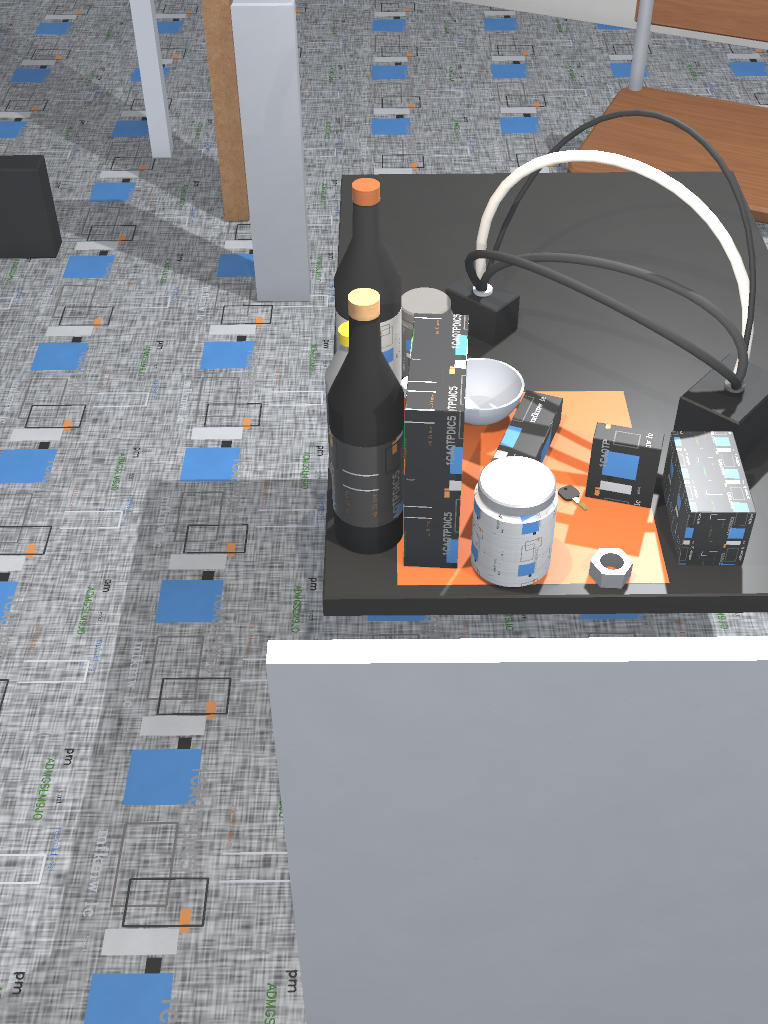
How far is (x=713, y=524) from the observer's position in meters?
1.265

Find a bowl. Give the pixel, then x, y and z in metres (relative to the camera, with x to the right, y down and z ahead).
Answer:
(491, 391), at (0.132, -0.148, 1.513)

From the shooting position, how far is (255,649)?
2045 mm

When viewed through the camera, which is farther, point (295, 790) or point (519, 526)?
point (519, 526)

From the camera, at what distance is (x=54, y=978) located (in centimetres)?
162.9

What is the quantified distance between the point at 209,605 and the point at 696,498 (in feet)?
3.505

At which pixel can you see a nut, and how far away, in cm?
(609,575), 126.9 cm

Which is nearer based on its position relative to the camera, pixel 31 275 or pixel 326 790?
pixel 326 790

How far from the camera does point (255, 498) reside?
231.8 centimetres

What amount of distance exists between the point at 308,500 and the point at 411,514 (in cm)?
107.2

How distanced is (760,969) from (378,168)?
8.497 feet

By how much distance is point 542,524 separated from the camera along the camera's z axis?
1.225 metres

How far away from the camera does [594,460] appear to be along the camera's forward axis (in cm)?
134.6

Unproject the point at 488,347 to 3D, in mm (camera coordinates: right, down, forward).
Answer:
(136, -214, 1599)

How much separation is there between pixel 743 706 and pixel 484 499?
0.455m

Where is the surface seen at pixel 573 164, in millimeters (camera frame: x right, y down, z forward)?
(357, -654, 2311)

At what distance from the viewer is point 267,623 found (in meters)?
2.087

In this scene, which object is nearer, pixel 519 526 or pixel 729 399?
pixel 519 526

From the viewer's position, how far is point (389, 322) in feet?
4.540
